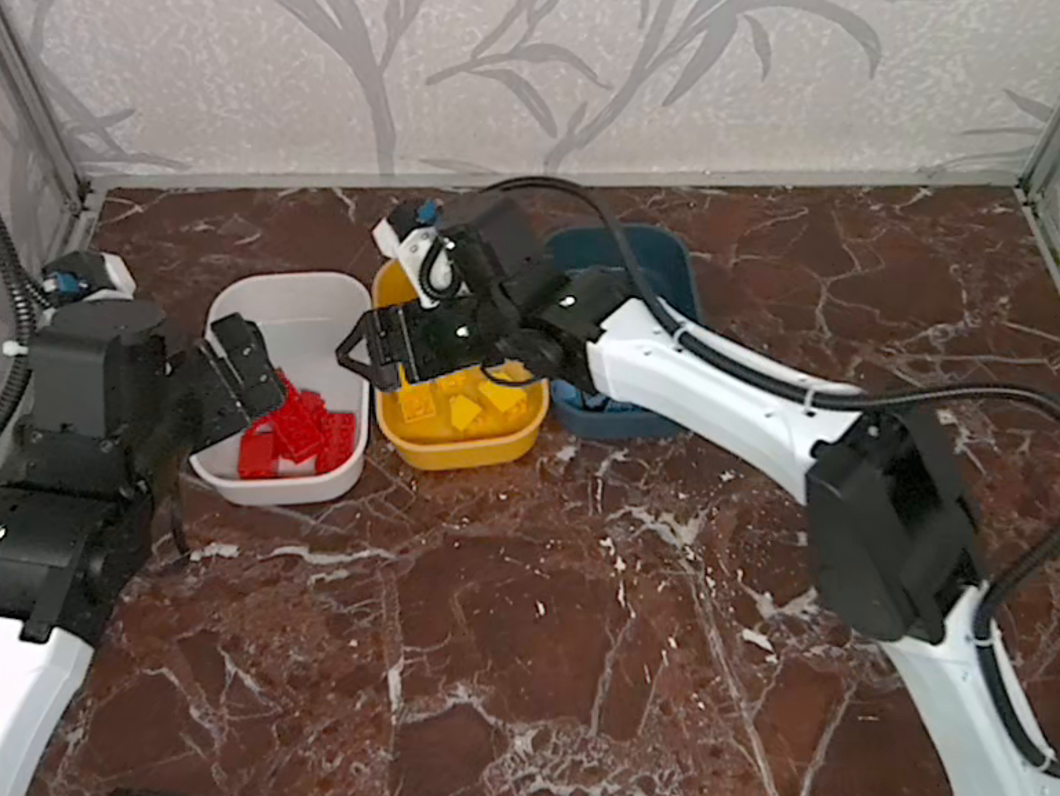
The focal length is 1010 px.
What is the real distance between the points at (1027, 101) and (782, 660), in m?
0.725
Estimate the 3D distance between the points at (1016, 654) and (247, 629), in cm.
66.7
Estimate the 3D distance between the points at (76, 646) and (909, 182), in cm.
108.1
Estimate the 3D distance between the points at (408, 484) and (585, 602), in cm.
20.0
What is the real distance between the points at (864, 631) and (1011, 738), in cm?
12.6
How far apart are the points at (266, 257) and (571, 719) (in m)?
0.603
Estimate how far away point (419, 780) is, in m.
0.809
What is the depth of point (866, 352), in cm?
107.6
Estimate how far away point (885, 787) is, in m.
0.809
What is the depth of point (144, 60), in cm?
113.0
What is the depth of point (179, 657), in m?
0.876
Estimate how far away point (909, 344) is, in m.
1.088
